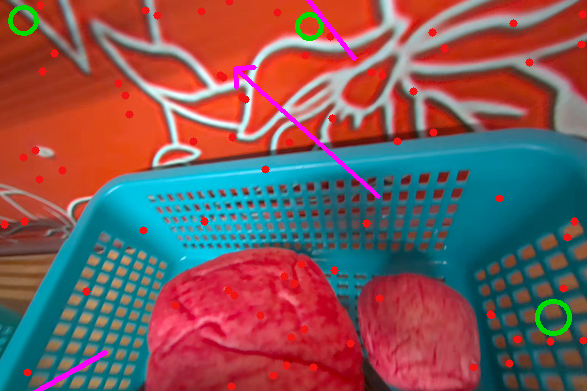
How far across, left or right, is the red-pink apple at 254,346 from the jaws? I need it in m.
left 0.003 m
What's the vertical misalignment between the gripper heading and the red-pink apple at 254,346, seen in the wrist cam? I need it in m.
up 0.034 m
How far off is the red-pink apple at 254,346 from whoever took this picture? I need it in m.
approx. 0.061 m
